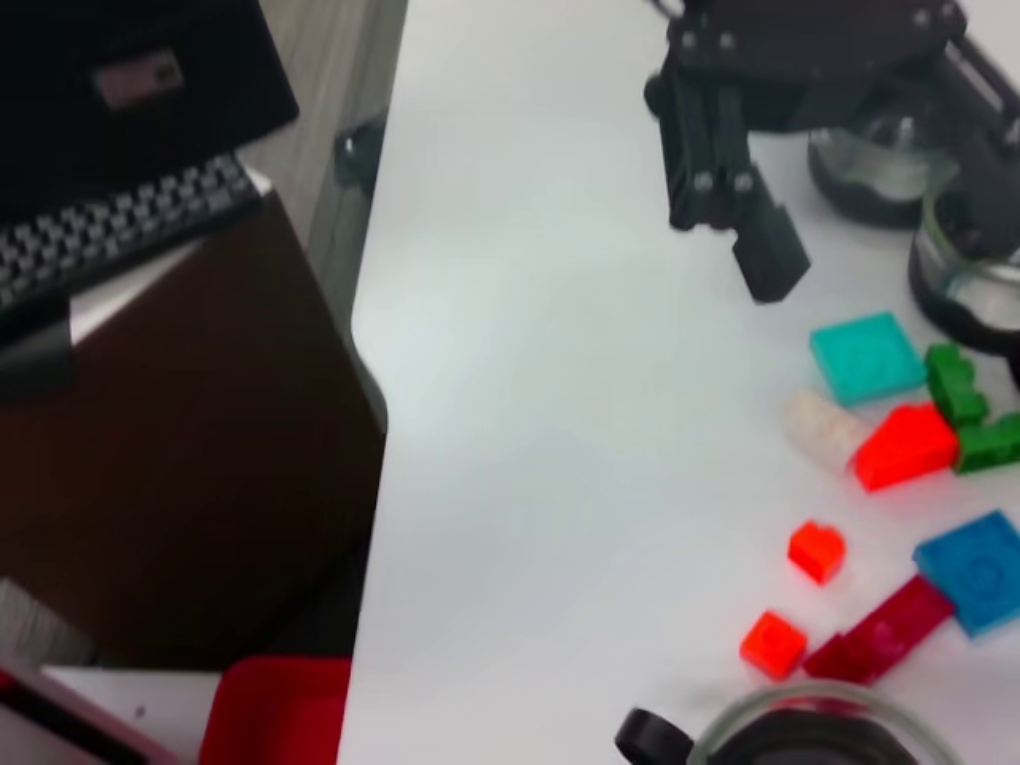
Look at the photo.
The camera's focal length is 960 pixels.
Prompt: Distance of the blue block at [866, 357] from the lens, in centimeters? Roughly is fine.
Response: roughly 36 cm

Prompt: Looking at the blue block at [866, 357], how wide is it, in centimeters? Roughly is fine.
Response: roughly 3 cm

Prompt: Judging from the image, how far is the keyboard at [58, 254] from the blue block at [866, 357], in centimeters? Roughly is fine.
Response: roughly 61 cm

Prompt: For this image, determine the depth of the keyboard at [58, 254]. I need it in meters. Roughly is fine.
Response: roughly 0.74 m

